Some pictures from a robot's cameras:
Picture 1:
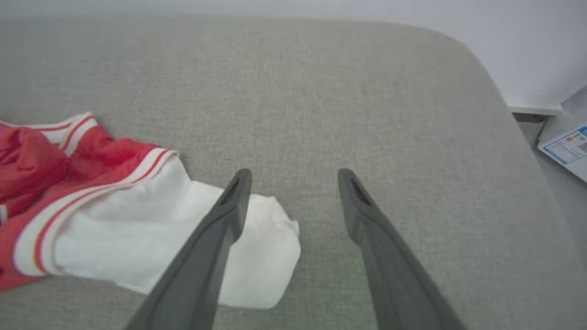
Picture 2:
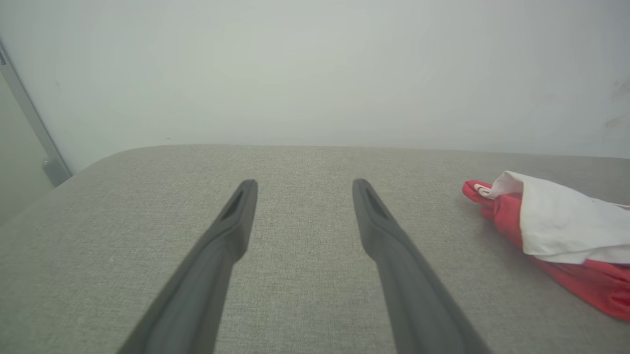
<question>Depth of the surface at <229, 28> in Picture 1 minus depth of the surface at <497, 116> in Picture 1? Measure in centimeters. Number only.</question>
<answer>4</answer>
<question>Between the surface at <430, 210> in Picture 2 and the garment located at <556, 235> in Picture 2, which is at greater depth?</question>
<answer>surface at <430, 210> in Picture 2</answer>
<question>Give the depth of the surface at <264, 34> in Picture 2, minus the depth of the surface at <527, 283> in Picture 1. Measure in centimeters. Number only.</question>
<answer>34</answer>
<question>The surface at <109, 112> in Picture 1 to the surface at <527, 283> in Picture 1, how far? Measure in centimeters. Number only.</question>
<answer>34</answer>
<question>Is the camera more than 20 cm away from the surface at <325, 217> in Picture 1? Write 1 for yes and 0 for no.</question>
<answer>0</answer>
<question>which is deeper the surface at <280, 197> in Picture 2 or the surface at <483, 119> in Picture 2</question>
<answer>surface at <483, 119> in Picture 2</answer>
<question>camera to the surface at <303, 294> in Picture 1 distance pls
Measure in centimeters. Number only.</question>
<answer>13</answer>
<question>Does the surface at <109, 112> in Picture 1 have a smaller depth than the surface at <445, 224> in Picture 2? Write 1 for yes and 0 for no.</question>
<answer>1</answer>
